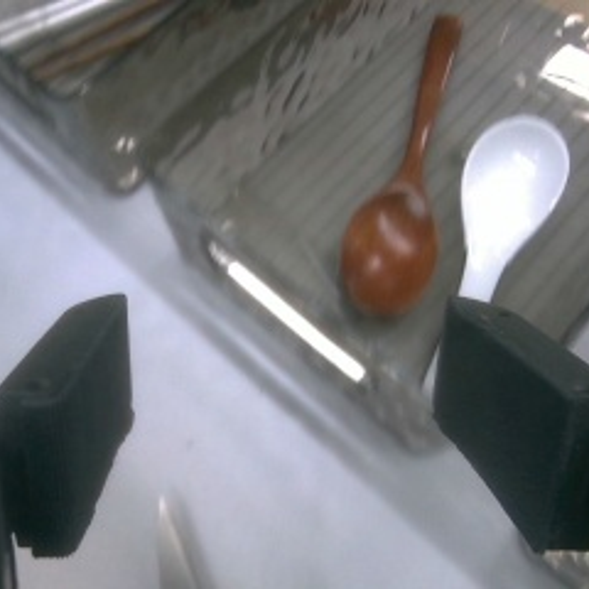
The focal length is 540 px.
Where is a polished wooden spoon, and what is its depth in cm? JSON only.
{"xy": [393, 241], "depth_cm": 22.8}
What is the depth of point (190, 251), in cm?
23.8
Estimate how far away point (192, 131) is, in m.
0.21
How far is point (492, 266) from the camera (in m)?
0.23
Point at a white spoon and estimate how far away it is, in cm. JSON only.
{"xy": [499, 195], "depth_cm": 23.7}
